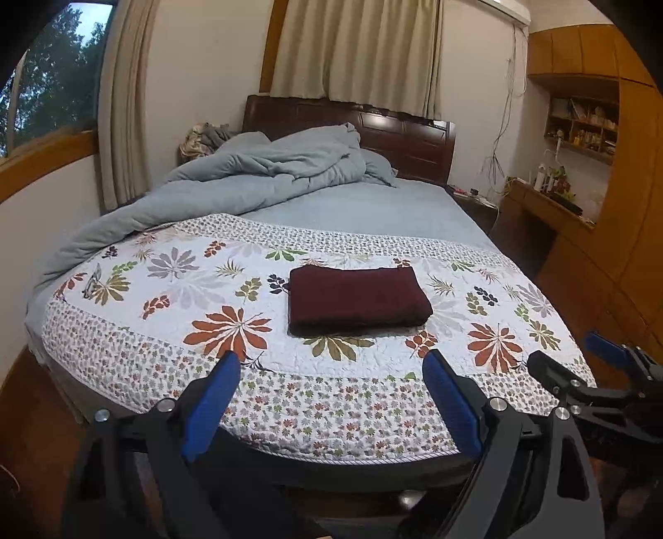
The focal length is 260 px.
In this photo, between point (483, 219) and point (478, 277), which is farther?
point (483, 219)

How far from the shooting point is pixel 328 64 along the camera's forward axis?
4.851ft

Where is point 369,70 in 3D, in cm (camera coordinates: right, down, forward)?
(30.1, -166.5, 147.6)

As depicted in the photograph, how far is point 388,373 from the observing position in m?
0.443

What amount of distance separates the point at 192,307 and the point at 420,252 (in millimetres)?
731

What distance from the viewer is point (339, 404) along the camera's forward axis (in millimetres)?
389

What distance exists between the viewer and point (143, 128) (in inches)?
39.78

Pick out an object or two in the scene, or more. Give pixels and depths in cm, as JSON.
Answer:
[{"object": "maroon pants", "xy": [356, 301], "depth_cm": 56.1}, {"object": "floral quilt", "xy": [477, 299], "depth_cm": 65.2}]

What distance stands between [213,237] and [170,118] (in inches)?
56.77

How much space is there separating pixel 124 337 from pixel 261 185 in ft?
2.847

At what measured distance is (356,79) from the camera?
1.516 meters

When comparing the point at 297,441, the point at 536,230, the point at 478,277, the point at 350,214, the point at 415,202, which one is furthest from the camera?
the point at 536,230

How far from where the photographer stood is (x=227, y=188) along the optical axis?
97.3 cm

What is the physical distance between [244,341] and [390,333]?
302 mm

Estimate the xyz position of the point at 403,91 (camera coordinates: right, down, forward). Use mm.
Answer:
(573, -1513, 1544)

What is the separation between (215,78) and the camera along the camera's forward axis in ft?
4.895

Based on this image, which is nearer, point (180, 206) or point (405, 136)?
point (180, 206)

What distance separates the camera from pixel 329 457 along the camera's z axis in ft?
1.084
